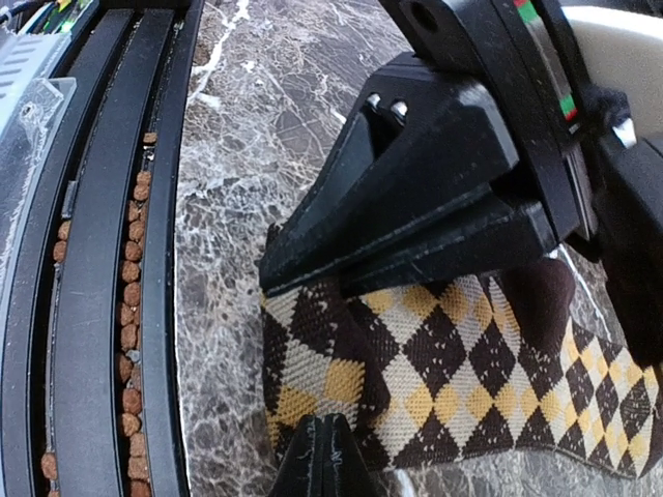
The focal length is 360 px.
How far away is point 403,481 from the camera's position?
0.099 m

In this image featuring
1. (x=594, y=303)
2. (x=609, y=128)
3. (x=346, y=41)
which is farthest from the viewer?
(x=346, y=41)

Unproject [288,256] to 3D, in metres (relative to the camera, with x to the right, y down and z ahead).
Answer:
(-0.009, 0.002, 0.098)

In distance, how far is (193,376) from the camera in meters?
0.099

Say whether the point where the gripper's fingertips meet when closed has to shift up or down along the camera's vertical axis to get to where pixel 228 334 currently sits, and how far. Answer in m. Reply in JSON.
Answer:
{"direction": "up", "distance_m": 0.025}

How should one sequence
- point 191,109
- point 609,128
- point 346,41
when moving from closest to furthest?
point 609,128 < point 191,109 < point 346,41

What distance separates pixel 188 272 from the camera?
114 millimetres

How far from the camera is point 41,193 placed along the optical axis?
0.352 feet

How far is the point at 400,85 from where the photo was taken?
86mm

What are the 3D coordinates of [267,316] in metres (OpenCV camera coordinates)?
(-0.016, 0.019, 0.102)

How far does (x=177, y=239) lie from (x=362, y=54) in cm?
19.0

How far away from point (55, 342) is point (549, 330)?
0.194 meters

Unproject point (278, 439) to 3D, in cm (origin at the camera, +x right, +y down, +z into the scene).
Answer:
(-1.3, 5.5, 9.3)

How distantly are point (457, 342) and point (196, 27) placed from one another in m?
0.231

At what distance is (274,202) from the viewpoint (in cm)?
13.9

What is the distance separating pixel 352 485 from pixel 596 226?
0.100 meters

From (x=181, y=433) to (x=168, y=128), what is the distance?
0.405 ft

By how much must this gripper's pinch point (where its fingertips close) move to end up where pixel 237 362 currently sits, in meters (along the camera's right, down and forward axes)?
(-0.026, -0.017, 0.011)

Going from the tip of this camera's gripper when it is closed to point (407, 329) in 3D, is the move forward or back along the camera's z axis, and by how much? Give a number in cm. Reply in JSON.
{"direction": "forward", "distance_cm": 2.1}

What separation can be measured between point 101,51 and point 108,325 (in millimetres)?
160

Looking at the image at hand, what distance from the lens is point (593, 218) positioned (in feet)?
0.281

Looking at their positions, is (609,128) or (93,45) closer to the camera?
(609,128)

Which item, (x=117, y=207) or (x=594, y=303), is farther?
(x=594, y=303)

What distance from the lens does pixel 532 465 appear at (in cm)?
11.4

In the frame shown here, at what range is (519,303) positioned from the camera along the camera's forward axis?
0.142 m

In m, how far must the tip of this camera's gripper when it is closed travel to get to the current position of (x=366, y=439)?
0.015

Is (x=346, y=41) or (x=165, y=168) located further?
(x=346, y=41)
